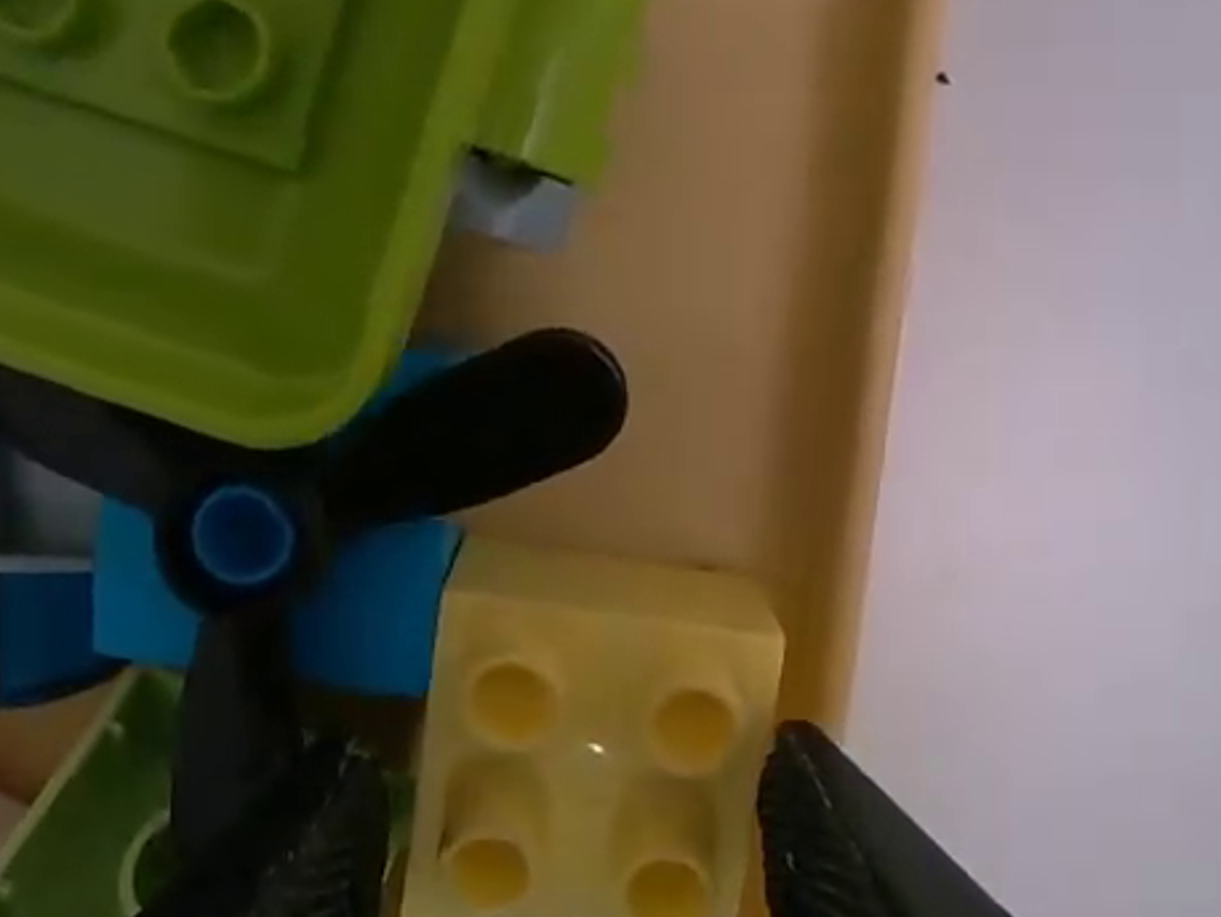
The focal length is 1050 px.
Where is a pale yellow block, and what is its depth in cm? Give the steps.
Position in the image: (587, 777)
Edge pixels: (419, 748), (754, 799)
Apparent size = sqrt((754 - 419)^2 + (799 - 748)^2) = 339 px
Physical size ≈ 3.1 cm
Depth = focal length * physical size / apparent size = 1050 * 3.1 / 339 = 9.6 cm
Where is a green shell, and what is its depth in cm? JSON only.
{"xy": [145, 193], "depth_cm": 8.3}
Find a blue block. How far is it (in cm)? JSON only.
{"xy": [385, 606], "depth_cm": 9.3}
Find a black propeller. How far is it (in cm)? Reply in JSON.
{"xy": [502, 417], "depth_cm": 8.5}
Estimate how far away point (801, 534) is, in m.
0.111
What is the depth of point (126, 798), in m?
0.101
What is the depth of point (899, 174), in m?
0.106
